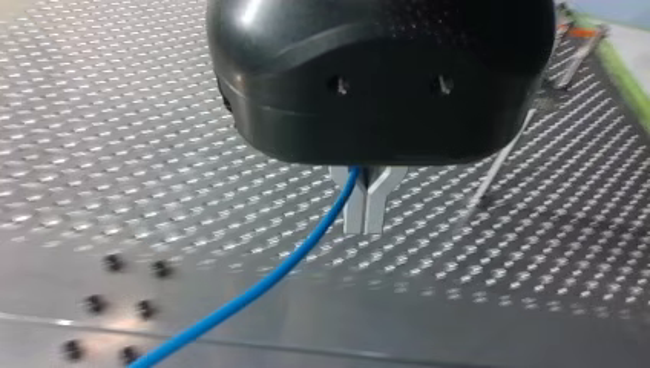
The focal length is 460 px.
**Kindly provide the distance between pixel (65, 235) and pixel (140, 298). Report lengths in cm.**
roughly 7.3 cm

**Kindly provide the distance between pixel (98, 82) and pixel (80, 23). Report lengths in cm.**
roughly 11.4 cm

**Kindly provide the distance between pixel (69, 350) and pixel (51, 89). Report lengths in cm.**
roughly 26.2 cm

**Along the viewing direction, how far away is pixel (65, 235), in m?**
roughly 0.314 m

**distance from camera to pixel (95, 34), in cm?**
roughly 49.4 cm

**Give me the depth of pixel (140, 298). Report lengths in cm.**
roughly 29.2 cm

